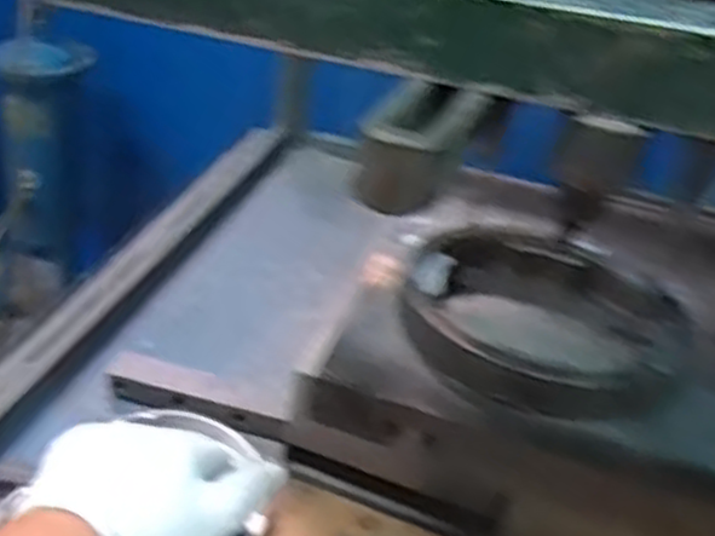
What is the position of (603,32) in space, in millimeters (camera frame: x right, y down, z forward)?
(78, -78, 304)

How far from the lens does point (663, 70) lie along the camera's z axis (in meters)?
0.305

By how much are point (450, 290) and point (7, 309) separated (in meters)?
1.626

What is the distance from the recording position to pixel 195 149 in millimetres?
1909

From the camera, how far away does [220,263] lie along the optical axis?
115.9cm

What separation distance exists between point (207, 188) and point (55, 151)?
692 millimetres

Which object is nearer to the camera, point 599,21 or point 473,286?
point 599,21

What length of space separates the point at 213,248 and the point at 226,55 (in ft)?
2.534

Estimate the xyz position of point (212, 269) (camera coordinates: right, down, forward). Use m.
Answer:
(-0.194, 0.002, 1.142)

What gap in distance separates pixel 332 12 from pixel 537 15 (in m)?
0.073

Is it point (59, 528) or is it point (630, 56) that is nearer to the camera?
point (630, 56)

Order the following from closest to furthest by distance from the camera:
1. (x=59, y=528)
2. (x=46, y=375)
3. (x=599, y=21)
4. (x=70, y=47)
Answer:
(x=599, y=21), (x=59, y=528), (x=46, y=375), (x=70, y=47)

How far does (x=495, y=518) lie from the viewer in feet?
1.959

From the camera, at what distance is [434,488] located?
609 millimetres

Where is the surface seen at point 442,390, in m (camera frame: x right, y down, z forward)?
(0.044, 0.067, 0.502)

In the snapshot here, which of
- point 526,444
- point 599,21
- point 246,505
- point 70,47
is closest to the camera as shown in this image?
point 599,21

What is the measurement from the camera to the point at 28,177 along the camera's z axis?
1.576 meters

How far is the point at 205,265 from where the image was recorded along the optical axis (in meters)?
1.139

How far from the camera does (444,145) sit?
0.300 m

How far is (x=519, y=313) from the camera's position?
58.2 cm

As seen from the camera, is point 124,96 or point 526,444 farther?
point 124,96

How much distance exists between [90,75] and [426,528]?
1291 millimetres

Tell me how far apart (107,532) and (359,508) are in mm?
304
